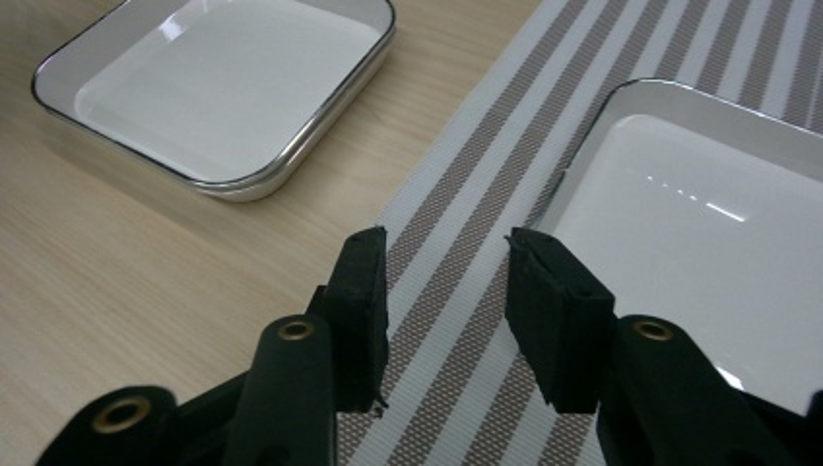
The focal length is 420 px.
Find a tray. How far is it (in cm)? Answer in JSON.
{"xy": [212, 82], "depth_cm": 24.0}
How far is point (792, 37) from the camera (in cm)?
25.3
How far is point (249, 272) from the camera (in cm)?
18.7
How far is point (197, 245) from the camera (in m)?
0.195
